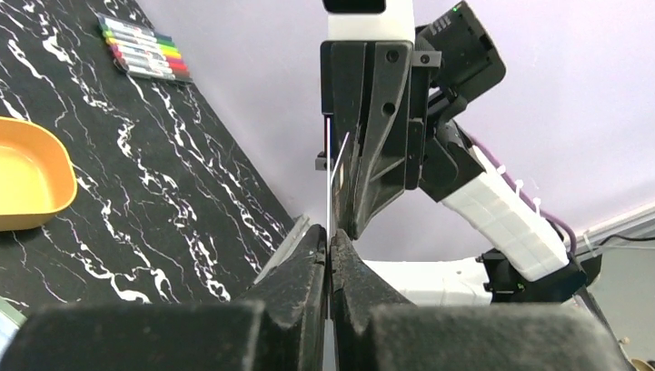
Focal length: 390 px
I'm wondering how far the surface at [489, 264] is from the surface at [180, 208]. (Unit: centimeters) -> 42.7
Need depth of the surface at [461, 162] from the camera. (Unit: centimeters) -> 36.3
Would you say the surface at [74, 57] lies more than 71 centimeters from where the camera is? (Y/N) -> N
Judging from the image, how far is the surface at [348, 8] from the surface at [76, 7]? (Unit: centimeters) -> 52.3
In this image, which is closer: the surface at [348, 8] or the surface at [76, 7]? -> surface at [348, 8]
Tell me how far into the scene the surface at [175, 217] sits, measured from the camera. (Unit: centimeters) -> 54.0
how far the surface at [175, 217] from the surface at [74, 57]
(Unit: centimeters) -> 25.4
